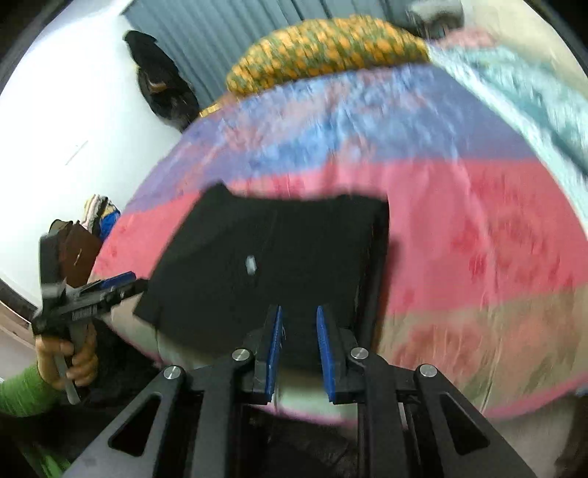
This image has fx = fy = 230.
Which is the closer of the two, the small pale tag or point (400, 168)? (Use "none" if it's out of view.)

The small pale tag.

